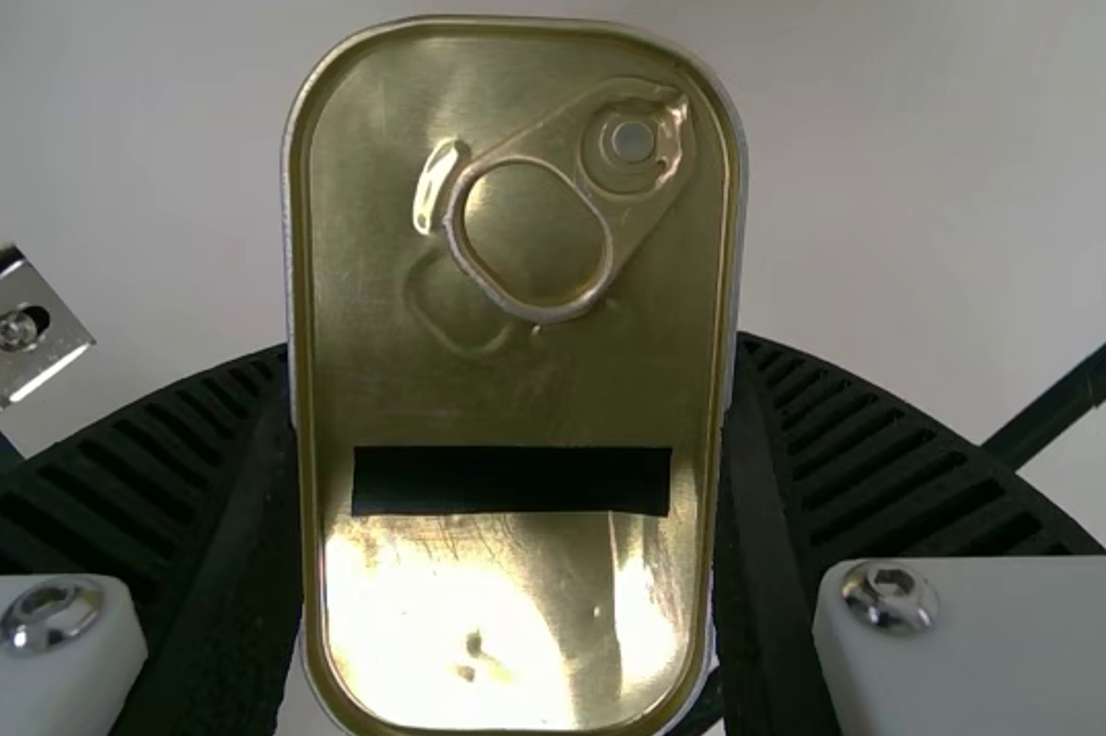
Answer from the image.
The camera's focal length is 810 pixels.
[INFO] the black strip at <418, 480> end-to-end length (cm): 3.9
